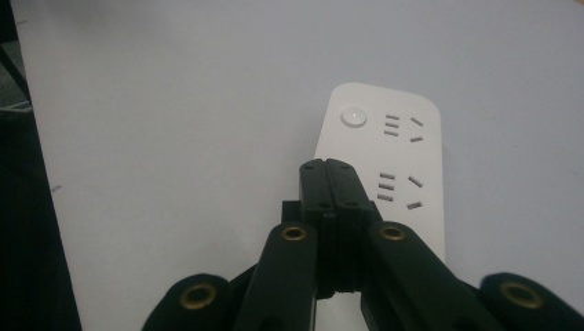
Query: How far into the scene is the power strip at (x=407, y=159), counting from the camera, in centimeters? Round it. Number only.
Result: 16
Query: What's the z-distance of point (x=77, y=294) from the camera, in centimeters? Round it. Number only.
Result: 14
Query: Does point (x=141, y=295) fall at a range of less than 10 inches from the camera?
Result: Yes
